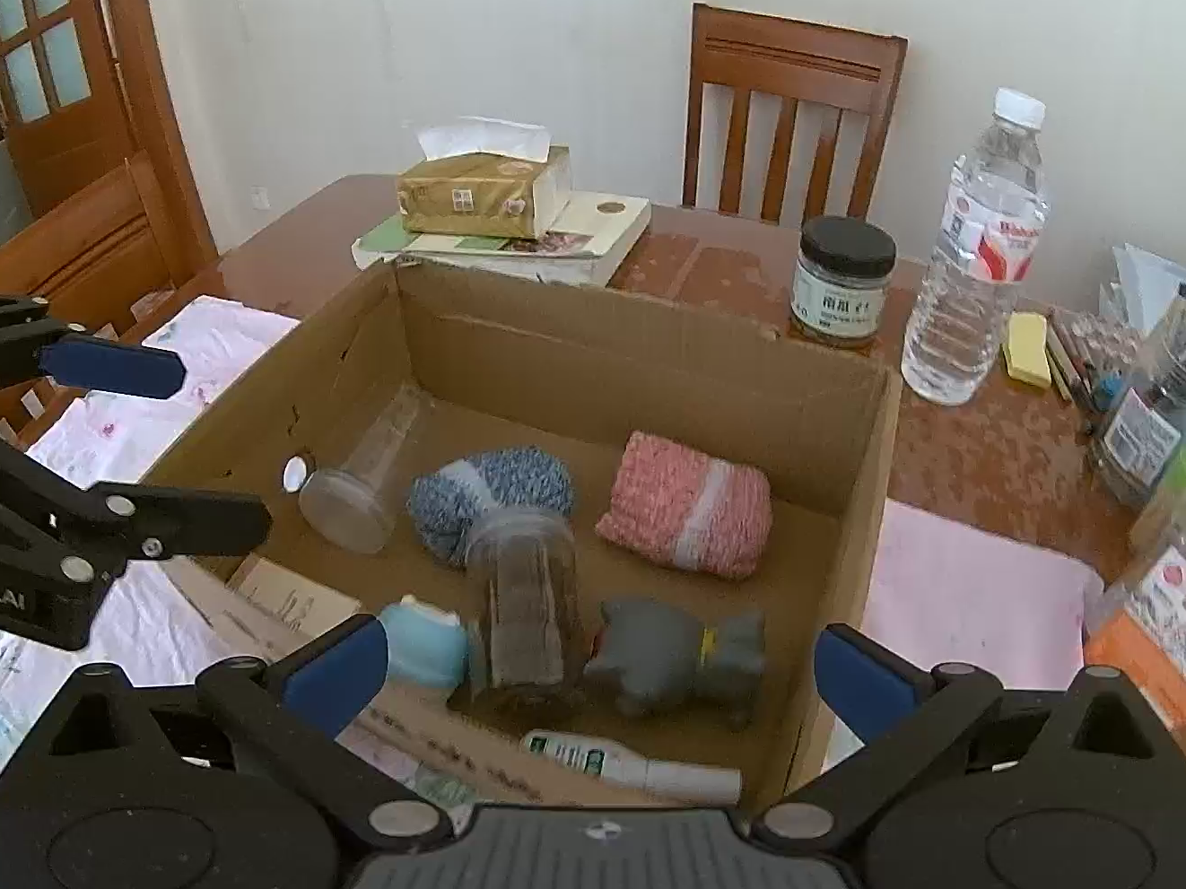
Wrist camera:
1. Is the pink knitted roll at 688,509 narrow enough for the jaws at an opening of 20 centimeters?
Yes
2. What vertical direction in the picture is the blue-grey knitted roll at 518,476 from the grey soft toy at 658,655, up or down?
Up
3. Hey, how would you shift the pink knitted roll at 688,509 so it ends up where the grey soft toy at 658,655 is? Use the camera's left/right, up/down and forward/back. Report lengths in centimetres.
1.9 centimeters left / 5.6 centimeters down / 6.2 centimeters back
